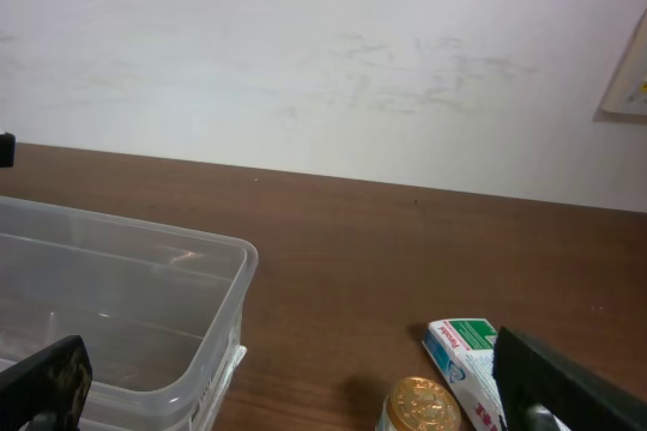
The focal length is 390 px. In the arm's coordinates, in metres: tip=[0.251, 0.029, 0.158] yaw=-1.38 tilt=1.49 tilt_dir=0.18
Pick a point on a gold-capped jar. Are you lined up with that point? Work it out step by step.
Gold-capped jar: at (421, 408)
Where the gripper would land if it went straight down: below the image
Error right in the image ≈ 0.091 m
Error up in the image ≈ 0.073 m
Image right, in the arm's axes = (cos(yaw), sin(yaw)) = (cos(-1.38), sin(-1.38)) = (0.190, -0.982)
Image up, in the arm's axes = (-sin(yaw), cos(yaw)) = (0.982, 0.190)
Move = error right * image right + error up * image up = 0.091 * (0.190, -0.982) + 0.073 * (0.982, 0.190) = (0.089, -0.075) m
Goal = tip + move = (0.251, 0.029) + (0.089, -0.075) = (0.340, -0.046) m
Distance to move = sqrt(0.089^2 + (-0.075)^2) = 0.116 m
Lined up (within 0.02 m)? 0.116 >= 0.02, so no
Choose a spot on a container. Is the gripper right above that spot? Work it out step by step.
Container: at (59, 271)
Where the gripper would land if it went straight down: below the image
Error right in the image ≈ -0.172 m
Error up in the image ≈ 0.190 m
Image right, in the arm's axes = (cos(yaw), sin(yaw)) = (cos(-1.38), sin(-1.38)) = (0.190, -0.982)
Image up, in the arm's axes = (-sin(yaw), cos(yaw)) = (0.982, 0.190)
Move = error right * image right + error up * image up = -0.172 * (0.190, -0.982) + 0.190 * (0.982, 0.190) = (0.154, 0.205) m
Goal = tip + move = (0.251, 0.029) + (0.154, 0.205) = (0.405, 0.234) m
Distance to move = sqrt(0.154^2 + 0.205^2) = 0.256 m
Lined up (within 0.02 m)? 0.256 >= 0.02, so no
